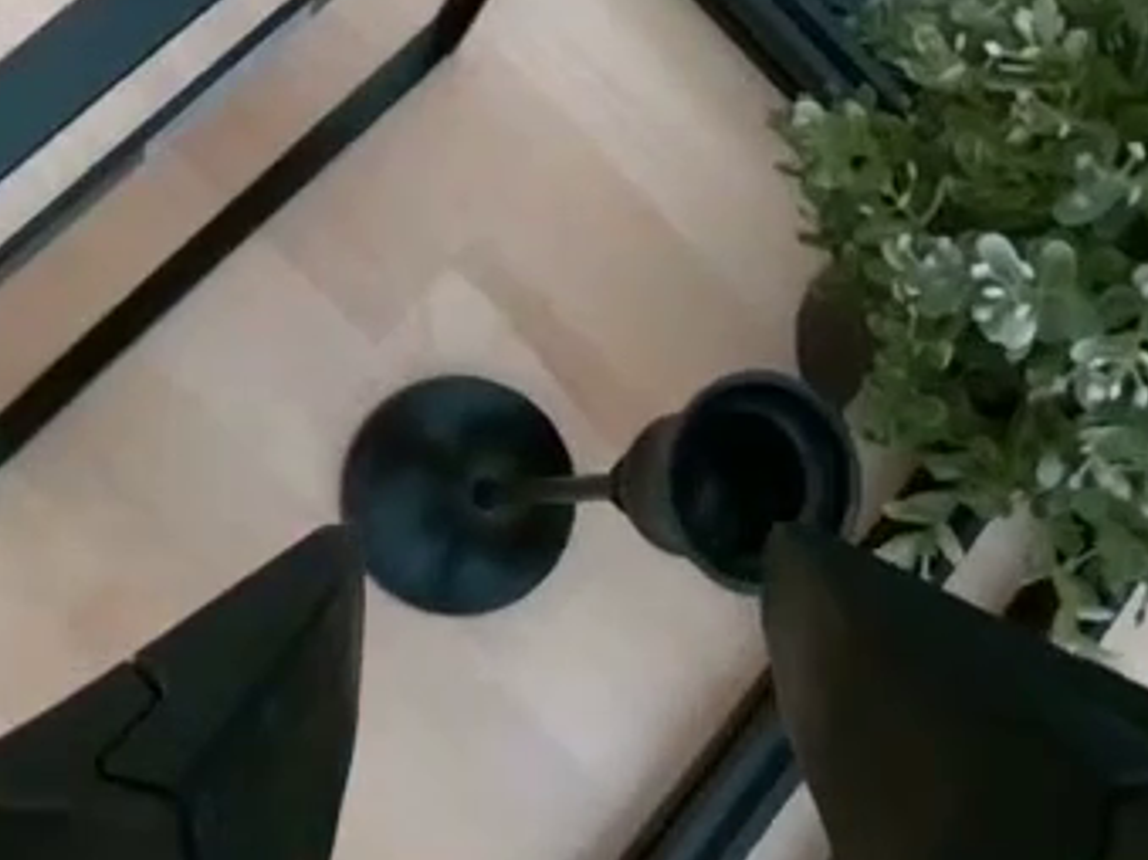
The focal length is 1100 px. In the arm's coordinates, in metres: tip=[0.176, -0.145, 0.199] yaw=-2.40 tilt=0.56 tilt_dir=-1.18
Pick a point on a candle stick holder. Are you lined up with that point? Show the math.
Candle stick holder: pixel (465, 489)
Where the gripper would land: (334, 564)
Error right in the image ≈ 0.036 m
Error up in the image ≈ 0.021 m
Image right, in the arm's axes = (cos(yaw), sin(yaw)) = (cos(-2.40), sin(-2.40)) = (-0.737, -0.675)
Image up, in the arm's axes = (-sin(yaw), cos(yaw)) = (0.675, -0.737)
Move = error right * image right + error up * image up = 0.036 * (-0.737, -0.675) + 0.021 * (0.675, -0.737) = (-0.012, -0.040) m
Goal = tip + move = (0.176, -0.145) + (-0.012, -0.040) = (0.164, -0.185) m
Length of the move = sqrt((-0.012)^2 + (-0.040)^2) = 0.042 m
Lined up (within 0.02 m)? 0.042 >= 0.02, so no
